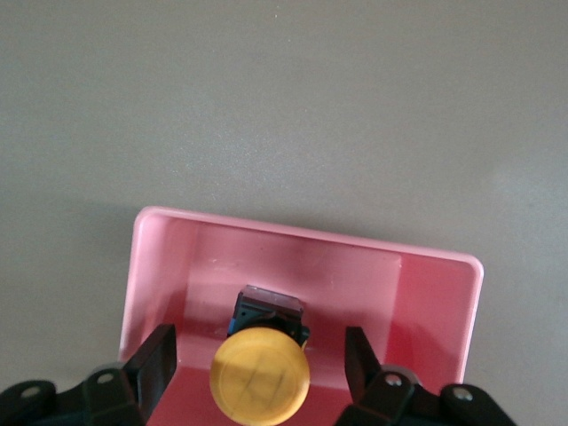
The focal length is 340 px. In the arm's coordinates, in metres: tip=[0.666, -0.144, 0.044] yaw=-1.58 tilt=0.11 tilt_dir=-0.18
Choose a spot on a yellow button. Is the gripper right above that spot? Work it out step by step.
Yellow button: pixel (260, 372)
Where the gripper would land: (263, 339)
Offset right in the image ~ 0.001 m
Offset up in the image ~ 0.001 m
Image right, in the arm's axes = (cos(yaw), sin(yaw)) = (cos(-1.58), sin(-1.58)) = (-0.009, -1.000)
Image up, in the arm's axes = (-sin(yaw), cos(yaw)) = (1.000, -0.009)
Move = offset right * image right + offset up * image up = 0.001 * (-0.009, -1.000) + 0.001 * (1.000, -0.009) = (0.001, -0.001) m
New position = tip + move = (0.666, -0.144) + (0.001, -0.001) = (0.667, -0.145) m
Distance to move = sqrt(0.001**2 + (-0.001)**2) = 0.001 m
Lined up (within 0.02 m)? 0.001 < 0.02, so yes
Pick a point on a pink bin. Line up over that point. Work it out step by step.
Pink bin: pixel (302, 243)
Where the gripper would land: (263, 339)
Offset right in the image ~ 0.023 m
Offset up in the image ~ 0.042 m
Image right, in the arm's axes = (cos(yaw), sin(yaw)) = (cos(-1.58), sin(-1.58)) = (-0.009, -1.000)
Image up, in the arm's axes = (-sin(yaw), cos(yaw)) = (1.000, -0.009)
Move = offset right * image right + offset up * image up = 0.023 * (-0.009, -1.000) + 0.042 * (1.000, -0.009) = (0.042, -0.023) m
New position = tip + move = (0.666, -0.144) + (0.042, -0.023) = (0.708, -0.167) m
Distance to move = sqrt(0.042**2 + (-0.023)**2) = 0.048 m
Lined up before the move (within 0.02 m)? 0.048 >= 0.02, so no
